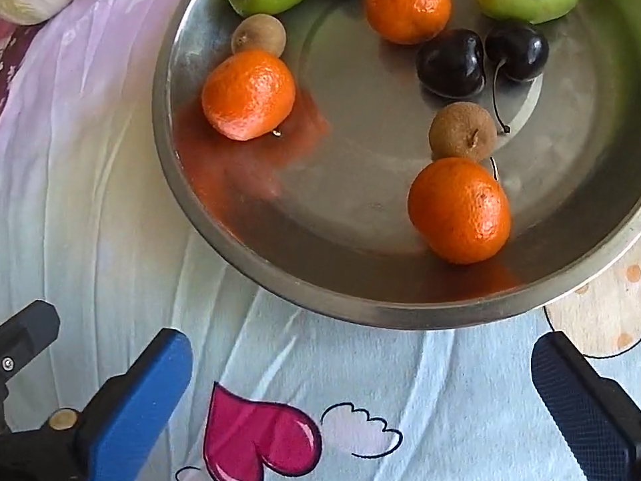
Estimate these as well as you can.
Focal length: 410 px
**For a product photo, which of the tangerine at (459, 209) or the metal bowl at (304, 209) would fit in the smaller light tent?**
the tangerine

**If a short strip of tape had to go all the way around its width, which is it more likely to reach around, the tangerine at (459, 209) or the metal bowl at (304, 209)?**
the tangerine

